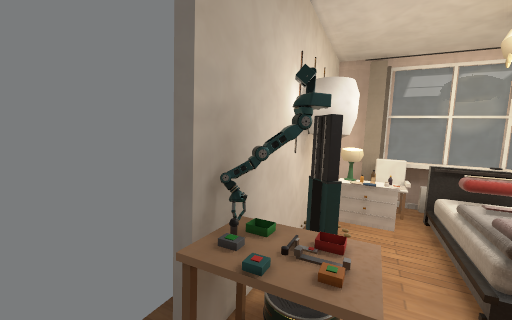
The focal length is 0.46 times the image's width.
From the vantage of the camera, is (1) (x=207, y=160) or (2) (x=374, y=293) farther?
(1) (x=207, y=160)

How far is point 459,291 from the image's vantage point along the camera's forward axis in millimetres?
2181

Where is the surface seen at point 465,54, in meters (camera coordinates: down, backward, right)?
(-1.880, -4.303, 3.733)

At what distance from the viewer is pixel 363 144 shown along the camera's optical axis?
16.909 ft

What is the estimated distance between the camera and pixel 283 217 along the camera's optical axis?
2.70 m

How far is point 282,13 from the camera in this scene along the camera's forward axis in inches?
86.84

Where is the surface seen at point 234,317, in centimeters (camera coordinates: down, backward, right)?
(115.1, -176.5, -15.7)

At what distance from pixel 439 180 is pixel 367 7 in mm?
2770

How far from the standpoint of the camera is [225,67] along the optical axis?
1.48 meters

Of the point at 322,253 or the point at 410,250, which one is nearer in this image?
the point at 322,253

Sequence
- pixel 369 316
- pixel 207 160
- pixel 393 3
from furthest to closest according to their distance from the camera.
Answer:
pixel 393 3 > pixel 207 160 > pixel 369 316

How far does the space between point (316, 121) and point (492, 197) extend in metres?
3.62

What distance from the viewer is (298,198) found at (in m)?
3.19

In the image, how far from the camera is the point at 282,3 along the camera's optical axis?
2.19 meters

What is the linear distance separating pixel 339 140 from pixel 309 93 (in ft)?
1.17

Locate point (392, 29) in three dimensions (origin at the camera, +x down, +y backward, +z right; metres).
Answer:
(-1.950, -3.609, 2.040)

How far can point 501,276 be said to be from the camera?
5.824ft

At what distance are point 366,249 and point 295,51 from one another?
2143mm

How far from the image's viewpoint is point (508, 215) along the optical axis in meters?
2.46

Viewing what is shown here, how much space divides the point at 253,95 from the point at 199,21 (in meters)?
0.69

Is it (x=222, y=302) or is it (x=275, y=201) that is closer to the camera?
(x=222, y=302)

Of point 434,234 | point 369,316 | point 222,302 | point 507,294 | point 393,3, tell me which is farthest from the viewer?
point 434,234

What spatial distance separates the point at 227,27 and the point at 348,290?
4.910 ft
